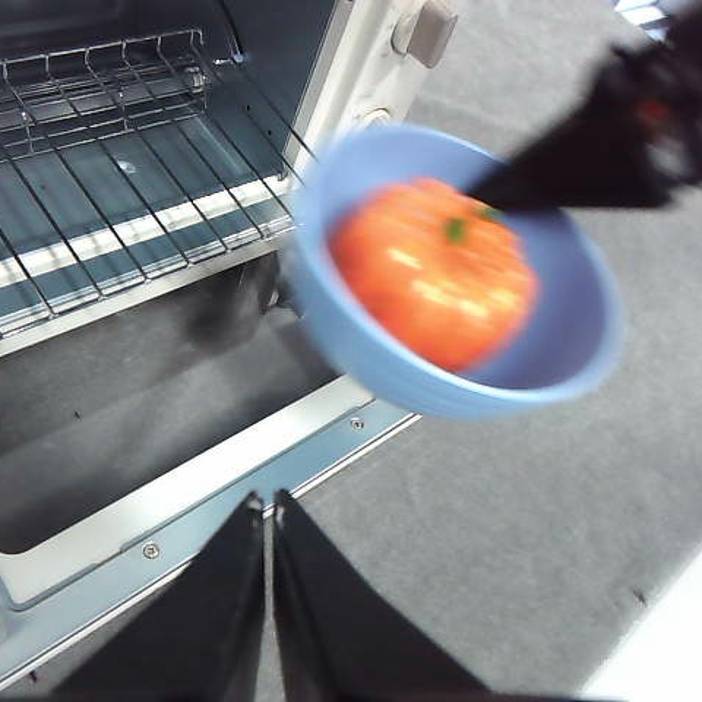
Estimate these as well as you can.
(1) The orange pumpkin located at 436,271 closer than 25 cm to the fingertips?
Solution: yes
